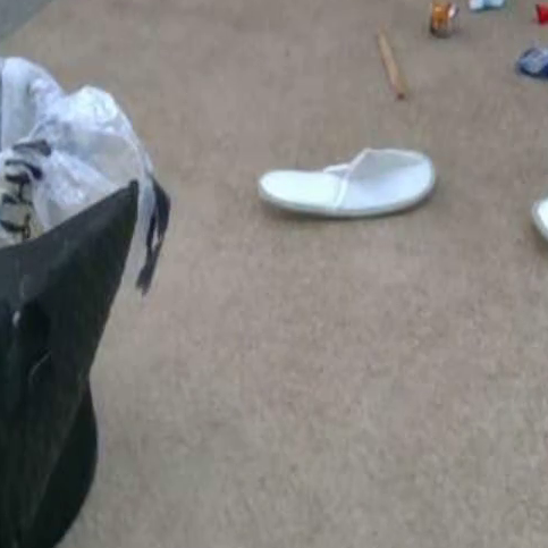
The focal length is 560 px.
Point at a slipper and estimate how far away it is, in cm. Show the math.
Pixel: (386, 180)
Edges: (262, 196), (435, 174)
Apparent size = √((435 - 262)² + (196 - 174)²) = 174 px
Actual size ≈ 25.1 cm
Distance from the camera = focal length · actual size / apparent size = 560 · 25.1 / 174 = 80.8 cm
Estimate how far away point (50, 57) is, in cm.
112.5
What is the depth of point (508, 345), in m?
0.625
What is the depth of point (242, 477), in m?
0.516
